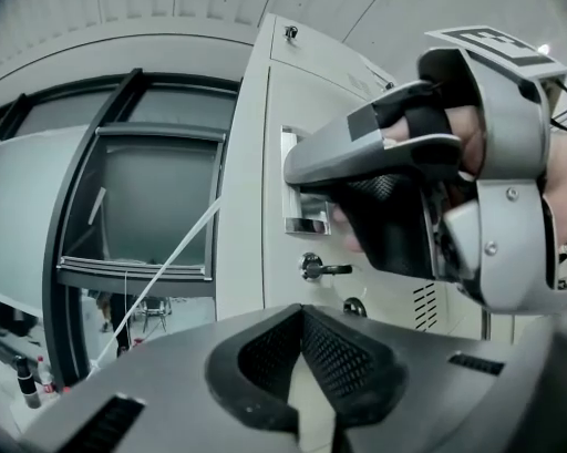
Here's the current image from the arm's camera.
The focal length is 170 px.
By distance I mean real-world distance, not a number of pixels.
1. distance the point at (x=199, y=203) and the point at (x=209, y=121)
68.6 cm
2. Which is closest to the camera between the handle at (x=303, y=225) and the point at (x=251, y=320)?
the point at (x=251, y=320)
3. Along the viewing direction, how far away is the point at (x=199, y=203)?
85.6 cm
4. What is the distance between the camera and the key lock at (x=318, y=267)?
12.3 cm
